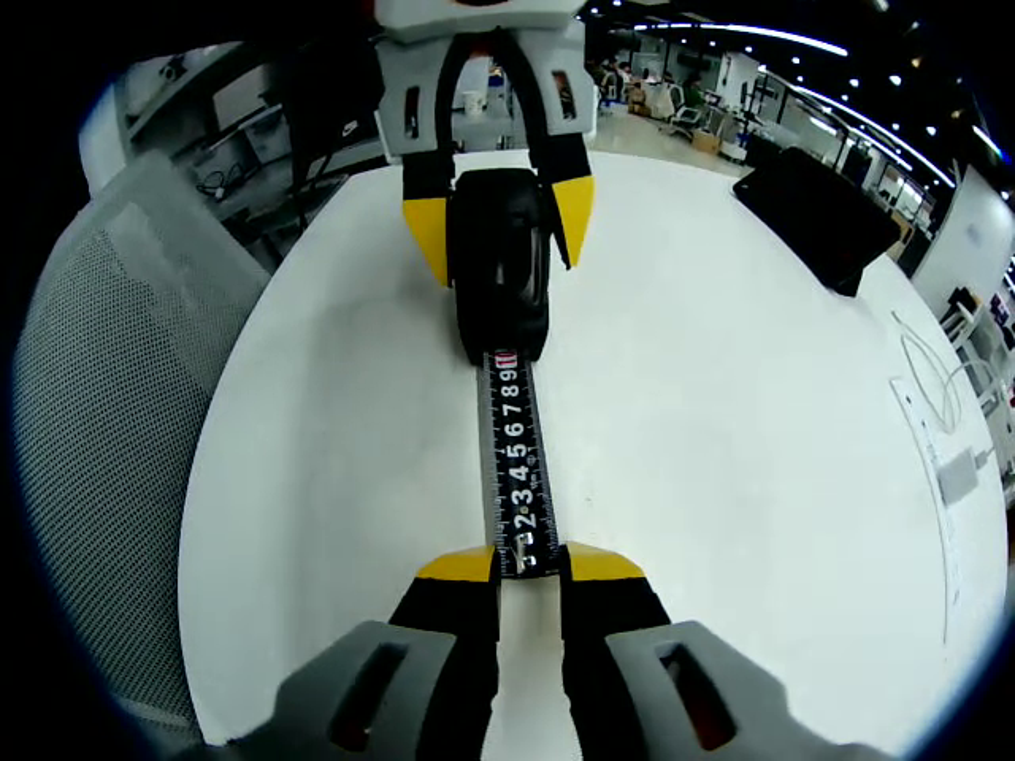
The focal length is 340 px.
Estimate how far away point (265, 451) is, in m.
0.144
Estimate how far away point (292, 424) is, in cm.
15.4
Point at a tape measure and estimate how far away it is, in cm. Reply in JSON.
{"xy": [524, 519], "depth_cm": 12.3}
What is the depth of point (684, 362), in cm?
17.8
